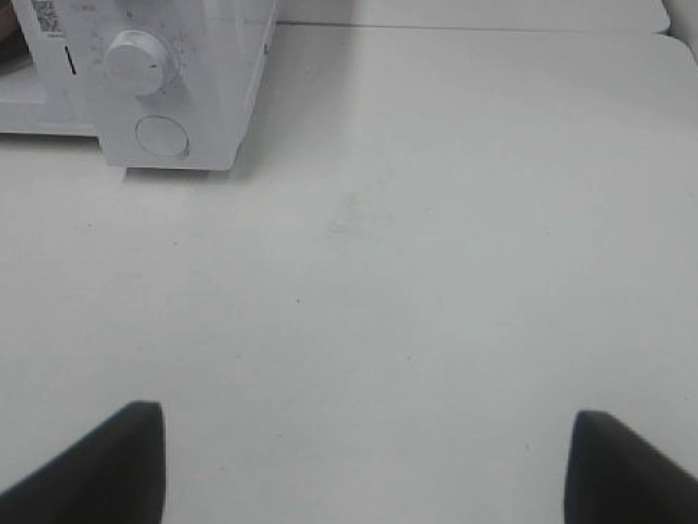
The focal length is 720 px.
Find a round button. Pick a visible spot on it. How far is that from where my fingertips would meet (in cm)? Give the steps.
Where the fingertips would meet: pixel (374, 456), depth ≈ 12.0 cm
Round button: pixel (137, 58), depth ≈ 44.5 cm
Forward = object depth - fingertip depth = 44.5 - 12.0 = 32.5 cm
Right of the fingertips ≈ -14.5 cm
Down from the fingertips ≈ -16.1 cm
Straight-line distance = sqrt(forward^2 + right^2 + down^2) = sqrt(32.5^2 + (-14.5)^2 + (-16.1)^2) = 39.1 cm
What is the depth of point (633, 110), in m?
0.60
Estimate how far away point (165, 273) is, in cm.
48.1
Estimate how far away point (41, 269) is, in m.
0.48
